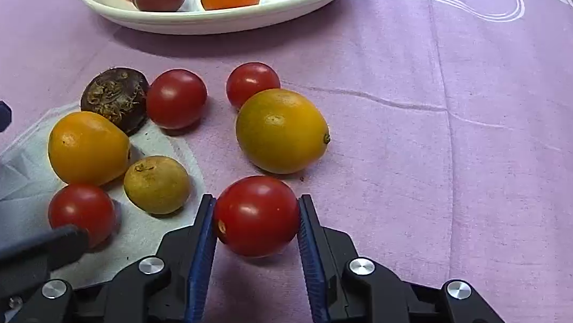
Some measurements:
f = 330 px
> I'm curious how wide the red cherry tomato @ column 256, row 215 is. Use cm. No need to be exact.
I'd say 3 cm.
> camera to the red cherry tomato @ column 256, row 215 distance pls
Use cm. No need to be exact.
Approximately 10 cm.
